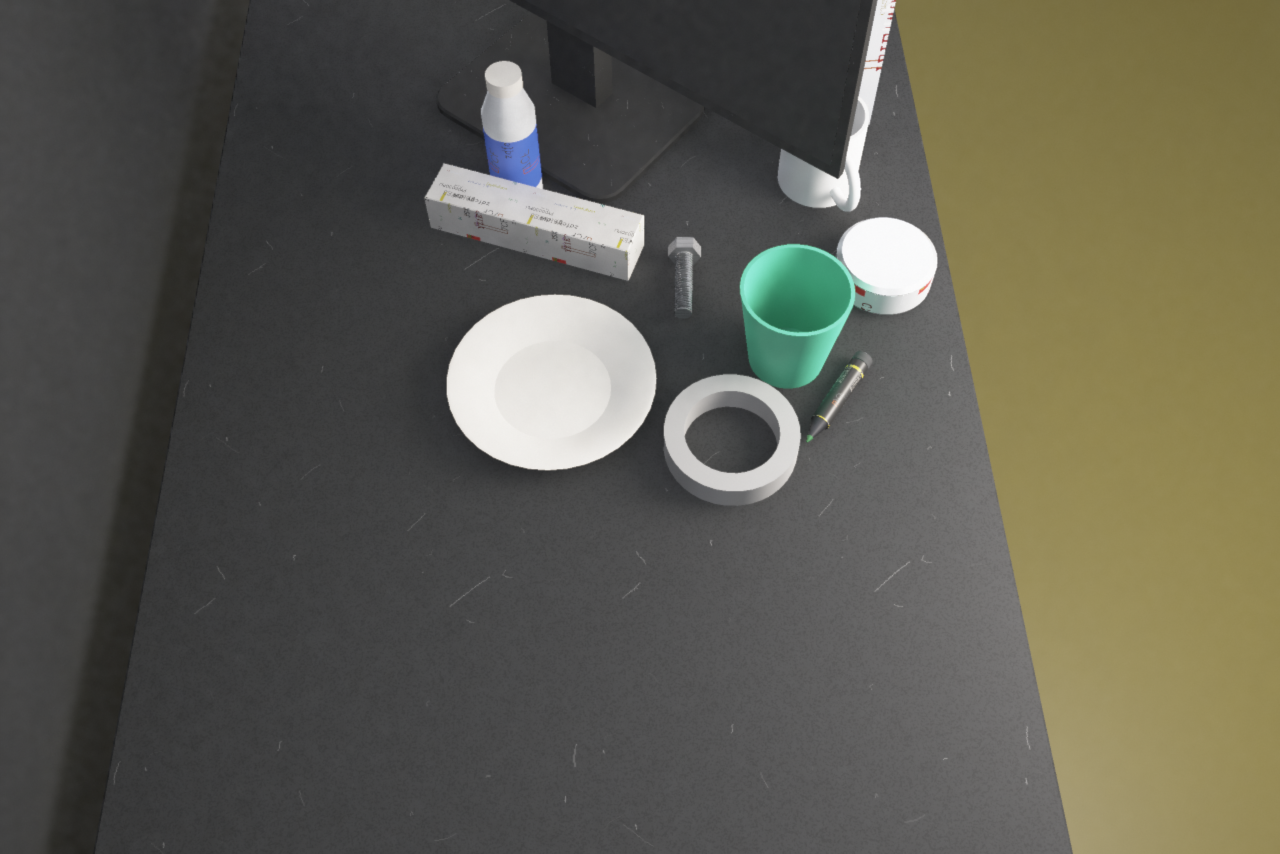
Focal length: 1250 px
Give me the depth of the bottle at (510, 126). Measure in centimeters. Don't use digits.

one hundred five centimetres

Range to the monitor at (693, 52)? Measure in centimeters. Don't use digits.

one hundred two centimetres

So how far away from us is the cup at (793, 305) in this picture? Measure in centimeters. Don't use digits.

one hundred four centimetres

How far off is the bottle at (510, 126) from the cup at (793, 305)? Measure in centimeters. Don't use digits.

twenty-eight centimetres

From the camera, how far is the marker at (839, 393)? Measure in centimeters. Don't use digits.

one hundred one centimetres

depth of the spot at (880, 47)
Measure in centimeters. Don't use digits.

one hundred ten centimetres

